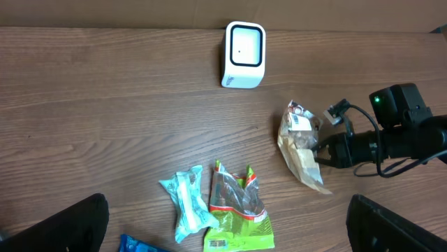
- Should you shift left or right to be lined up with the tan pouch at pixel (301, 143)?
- right
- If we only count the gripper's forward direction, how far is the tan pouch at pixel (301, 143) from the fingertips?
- approx. 35.0 centimetres
